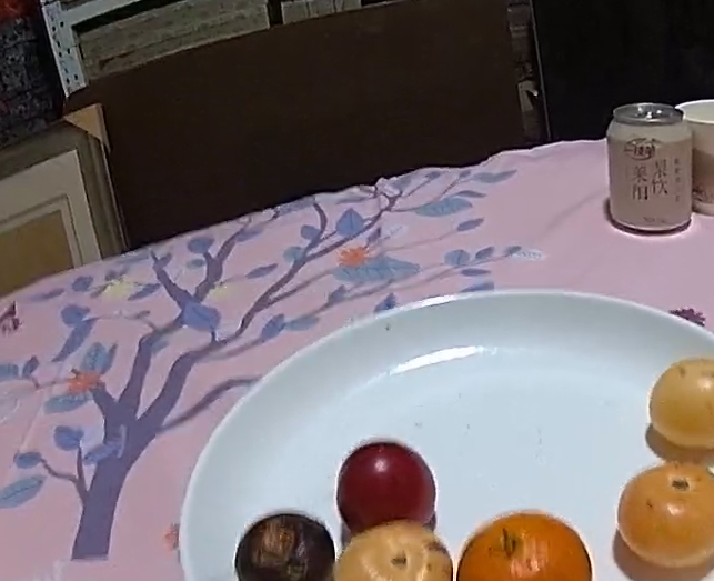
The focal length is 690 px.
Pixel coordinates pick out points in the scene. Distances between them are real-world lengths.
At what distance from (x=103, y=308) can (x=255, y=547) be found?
380mm

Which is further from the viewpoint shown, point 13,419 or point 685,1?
point 685,1

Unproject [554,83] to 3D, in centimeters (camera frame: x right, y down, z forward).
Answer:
(36.5, -41.2, 124.9)

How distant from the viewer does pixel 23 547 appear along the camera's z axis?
0.316 metres

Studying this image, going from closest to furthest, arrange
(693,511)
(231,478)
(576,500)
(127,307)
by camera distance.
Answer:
(693,511)
(576,500)
(231,478)
(127,307)

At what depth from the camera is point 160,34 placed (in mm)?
1305

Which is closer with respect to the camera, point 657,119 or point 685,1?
point 657,119

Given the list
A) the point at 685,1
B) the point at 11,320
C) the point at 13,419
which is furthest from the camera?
the point at 685,1

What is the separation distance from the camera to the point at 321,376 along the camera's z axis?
34.8 centimetres

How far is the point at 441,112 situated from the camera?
133.8 cm

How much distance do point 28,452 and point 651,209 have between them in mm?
467

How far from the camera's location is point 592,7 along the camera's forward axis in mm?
1189

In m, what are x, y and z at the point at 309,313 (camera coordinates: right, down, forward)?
(-0.033, 0.016, 0.476)

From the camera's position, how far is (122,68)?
1.321 meters

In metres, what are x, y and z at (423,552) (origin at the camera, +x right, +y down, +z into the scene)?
(0.021, 0.088, 0.217)

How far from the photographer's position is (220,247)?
2.011ft

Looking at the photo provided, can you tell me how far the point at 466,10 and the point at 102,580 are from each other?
1.252 meters

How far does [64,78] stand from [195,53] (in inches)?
11.43

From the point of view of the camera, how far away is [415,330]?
0.367m

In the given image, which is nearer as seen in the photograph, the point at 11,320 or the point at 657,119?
the point at 657,119

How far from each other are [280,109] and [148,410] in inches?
39.73

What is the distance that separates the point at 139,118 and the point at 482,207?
3.133 feet

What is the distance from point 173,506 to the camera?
0.323 meters
